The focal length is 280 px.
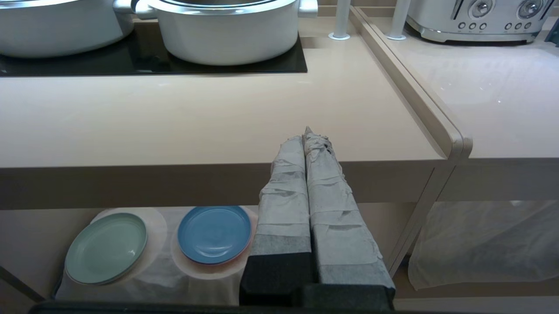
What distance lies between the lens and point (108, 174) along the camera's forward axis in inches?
14.55

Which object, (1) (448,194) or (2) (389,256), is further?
(2) (389,256)

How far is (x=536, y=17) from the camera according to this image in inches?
25.08

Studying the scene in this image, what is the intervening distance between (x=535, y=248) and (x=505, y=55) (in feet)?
1.595

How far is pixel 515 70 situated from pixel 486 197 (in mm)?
333

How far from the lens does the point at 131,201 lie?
407 millimetres

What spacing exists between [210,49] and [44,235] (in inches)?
23.53

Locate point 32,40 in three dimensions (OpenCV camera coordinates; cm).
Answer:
(-50.9, -24.6, 57.4)

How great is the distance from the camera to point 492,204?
60.9cm

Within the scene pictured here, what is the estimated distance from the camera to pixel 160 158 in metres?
0.372

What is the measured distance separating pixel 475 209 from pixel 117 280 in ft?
2.771

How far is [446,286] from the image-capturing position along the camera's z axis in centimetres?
72.2

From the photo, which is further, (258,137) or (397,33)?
(397,33)

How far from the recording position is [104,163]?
363 millimetres

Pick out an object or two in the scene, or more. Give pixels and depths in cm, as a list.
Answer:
- blue plate (214, 234): 74.8 cm
- mint-green plate (106, 248): 72.0 cm

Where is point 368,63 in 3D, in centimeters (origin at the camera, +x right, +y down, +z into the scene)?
(19.0, -20.5, 59.5)

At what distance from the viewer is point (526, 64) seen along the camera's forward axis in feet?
1.971

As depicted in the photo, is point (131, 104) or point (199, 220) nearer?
point (131, 104)
